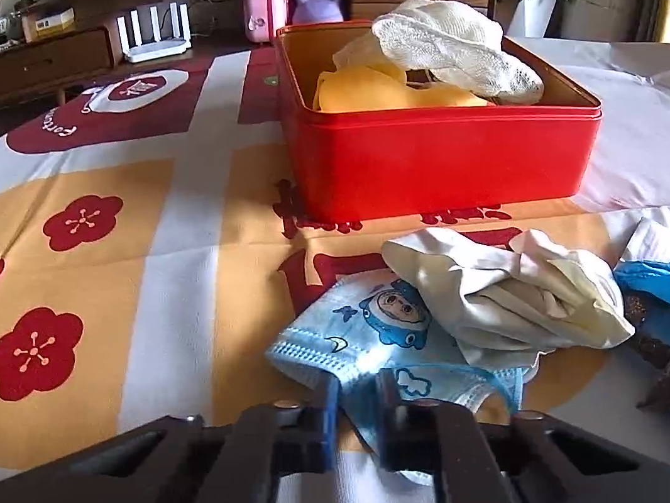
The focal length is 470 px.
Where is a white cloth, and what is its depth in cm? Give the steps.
Location: (535, 299)
Edges: (506, 365), (508, 250)
Size in pixels = sqrt((508 - 506)^2 + (365 - 250)^2) = 115 px
Physical size ≈ 3.9 cm
Depth = focal length * physical size / size in pixels = 470 * 3.9 / 115 = 15.9 cm
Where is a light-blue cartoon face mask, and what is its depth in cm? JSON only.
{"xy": [371, 325], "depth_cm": 15.7}
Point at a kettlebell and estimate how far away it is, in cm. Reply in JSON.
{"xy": [312, 10], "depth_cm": 138.5}
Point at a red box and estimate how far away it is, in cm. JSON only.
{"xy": [361, 166], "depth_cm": 22.3}
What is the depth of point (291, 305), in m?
0.20
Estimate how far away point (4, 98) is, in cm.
129.6
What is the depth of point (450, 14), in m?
0.25
